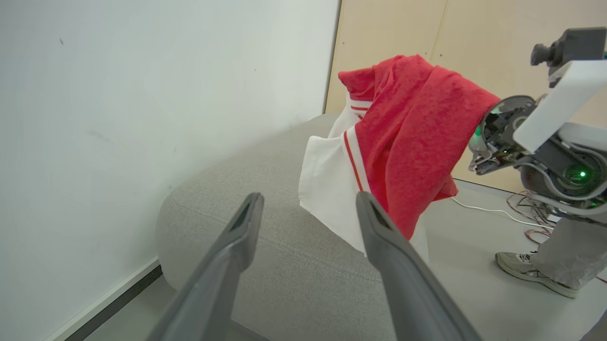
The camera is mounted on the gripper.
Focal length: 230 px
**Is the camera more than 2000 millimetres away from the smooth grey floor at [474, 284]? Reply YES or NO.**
NO.

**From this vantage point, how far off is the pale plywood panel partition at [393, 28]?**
138.2 centimetres.

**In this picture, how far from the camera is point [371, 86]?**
26.5 centimetres.

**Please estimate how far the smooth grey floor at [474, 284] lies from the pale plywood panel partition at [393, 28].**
141.9 centimetres.

